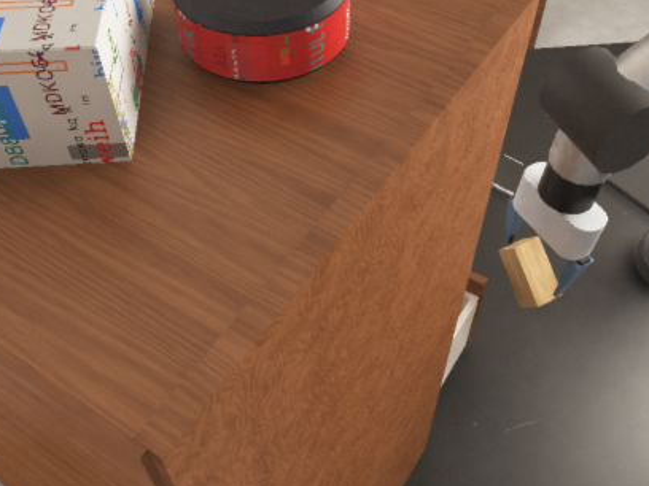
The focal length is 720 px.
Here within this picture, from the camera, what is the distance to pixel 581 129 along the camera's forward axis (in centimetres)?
64.4

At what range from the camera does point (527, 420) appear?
0.91 meters

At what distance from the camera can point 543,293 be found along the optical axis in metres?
0.85

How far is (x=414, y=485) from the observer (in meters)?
0.86

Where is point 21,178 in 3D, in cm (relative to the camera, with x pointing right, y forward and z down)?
(-12.6, 30.1, -2.7)

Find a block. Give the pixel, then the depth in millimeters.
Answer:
(530, 272), 850 millimeters

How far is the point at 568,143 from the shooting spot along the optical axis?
2.237 feet

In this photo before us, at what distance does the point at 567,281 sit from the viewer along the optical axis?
0.80 metres

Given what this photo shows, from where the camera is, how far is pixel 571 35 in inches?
106.15

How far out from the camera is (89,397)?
0.789ft

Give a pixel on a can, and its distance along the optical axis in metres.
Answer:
(261, 7), 0.316 metres

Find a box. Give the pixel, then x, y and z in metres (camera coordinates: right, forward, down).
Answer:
(10, 15), at (-0.119, 0.271, -0.087)
